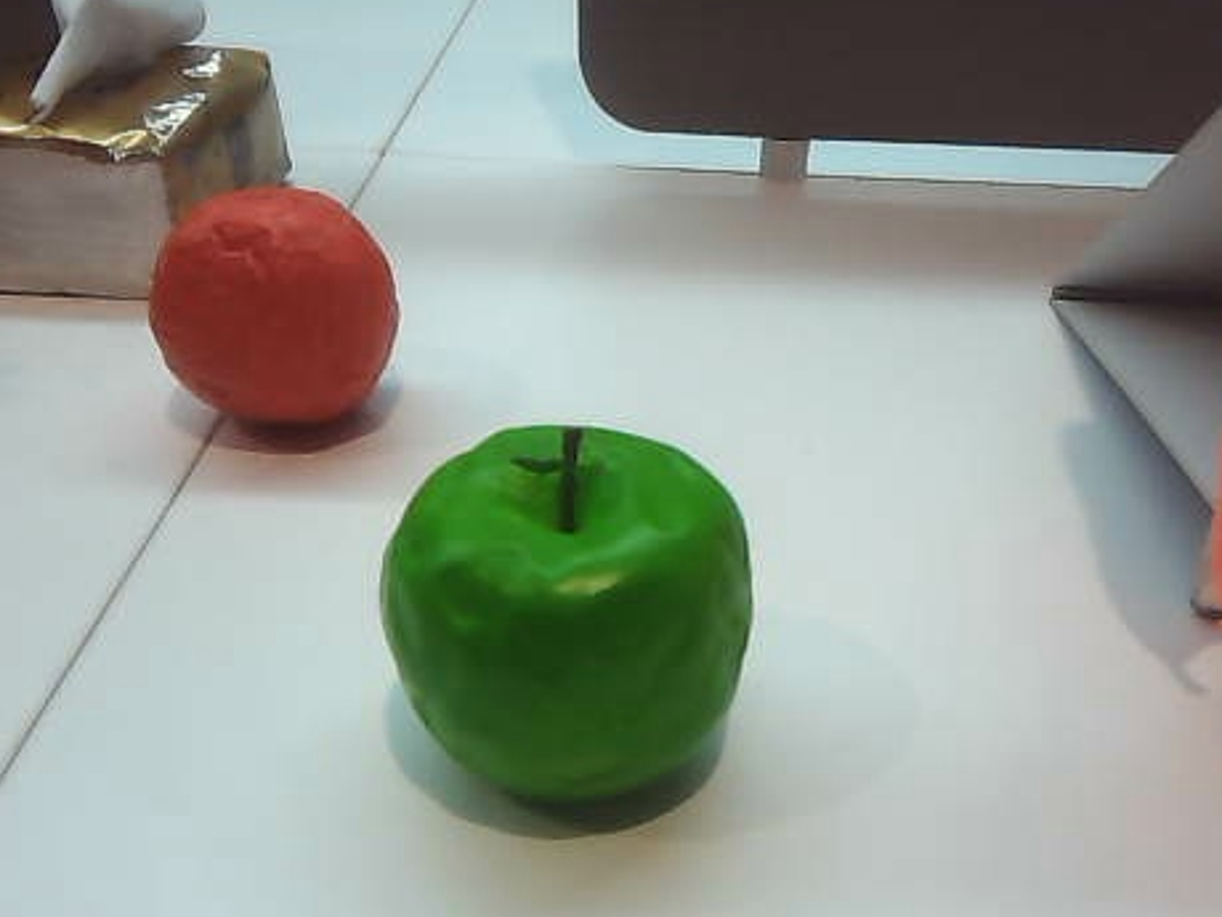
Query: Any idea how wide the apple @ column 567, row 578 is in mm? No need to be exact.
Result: 76 mm
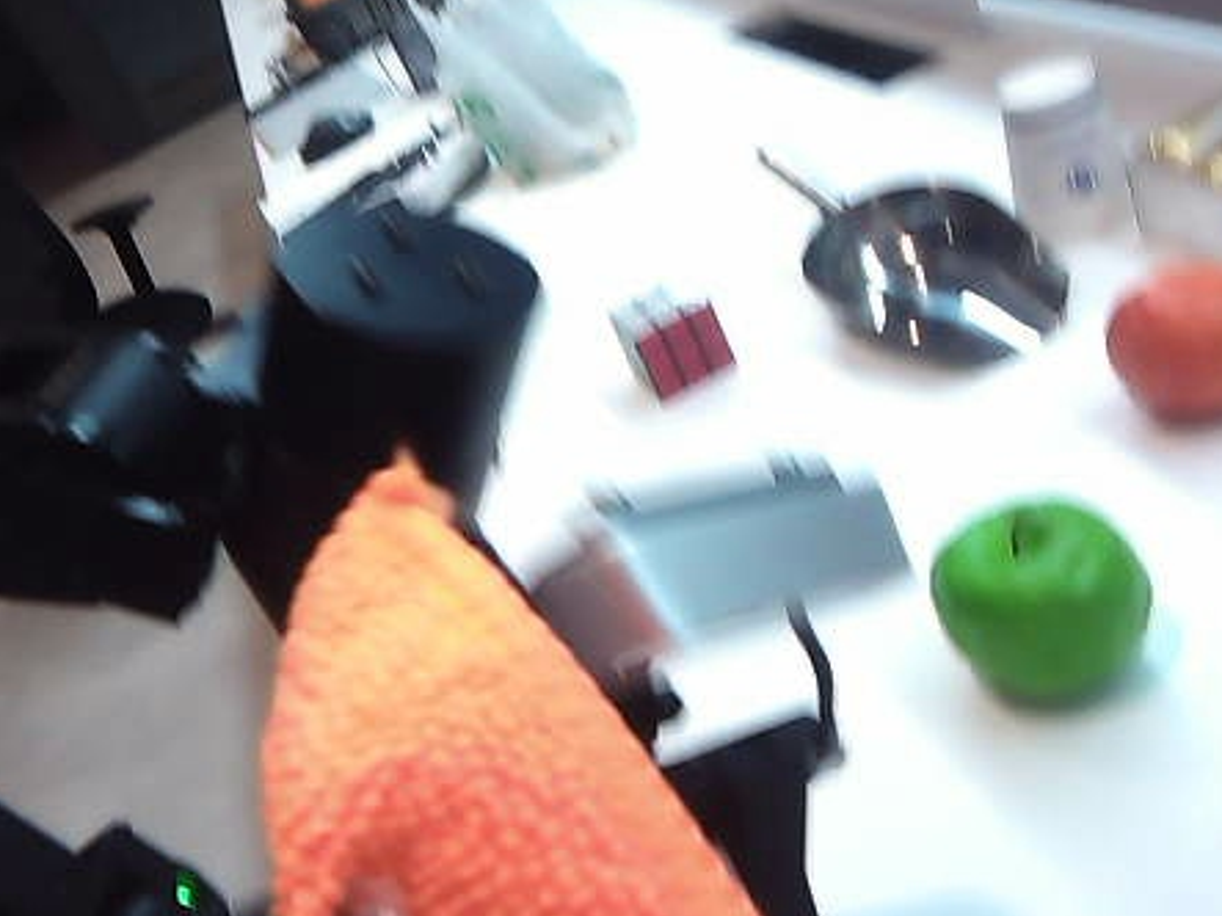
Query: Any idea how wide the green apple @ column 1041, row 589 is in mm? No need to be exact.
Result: 73 mm
